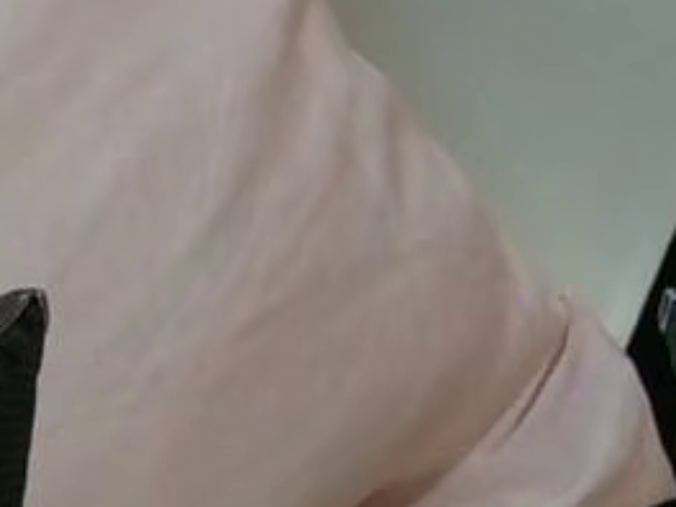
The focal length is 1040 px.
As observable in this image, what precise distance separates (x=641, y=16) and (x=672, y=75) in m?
0.023

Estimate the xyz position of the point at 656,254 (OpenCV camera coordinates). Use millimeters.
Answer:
(118, 0, 395)

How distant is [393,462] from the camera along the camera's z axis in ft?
1.002

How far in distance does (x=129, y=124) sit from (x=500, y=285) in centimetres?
13.1

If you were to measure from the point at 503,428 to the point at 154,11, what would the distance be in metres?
0.169

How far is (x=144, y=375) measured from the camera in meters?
0.246

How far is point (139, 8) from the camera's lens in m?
0.282

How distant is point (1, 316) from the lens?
10.4 cm

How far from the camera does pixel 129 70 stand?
27.1cm

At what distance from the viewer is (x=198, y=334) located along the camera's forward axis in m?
0.255

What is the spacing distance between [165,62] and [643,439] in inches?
7.61

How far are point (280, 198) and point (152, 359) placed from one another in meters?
0.057

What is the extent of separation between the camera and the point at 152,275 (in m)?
0.253

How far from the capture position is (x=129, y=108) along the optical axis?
266mm

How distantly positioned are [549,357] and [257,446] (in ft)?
0.405

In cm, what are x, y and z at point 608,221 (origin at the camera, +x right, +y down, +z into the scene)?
(10.1, -1.3, 39.9)

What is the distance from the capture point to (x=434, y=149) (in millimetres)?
331

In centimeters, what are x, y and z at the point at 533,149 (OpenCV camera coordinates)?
(7.5, -4.1, 40.5)
